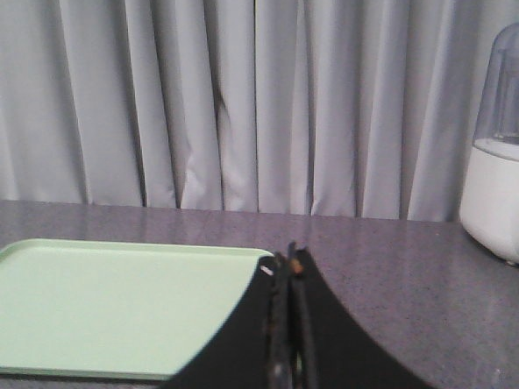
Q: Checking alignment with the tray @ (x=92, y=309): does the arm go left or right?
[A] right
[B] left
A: [B]
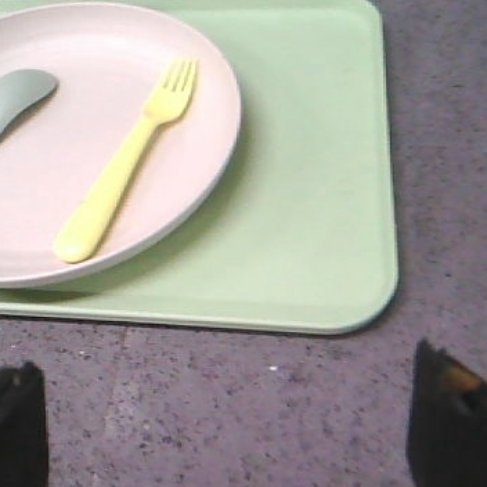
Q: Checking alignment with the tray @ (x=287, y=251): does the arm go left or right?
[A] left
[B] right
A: [B]
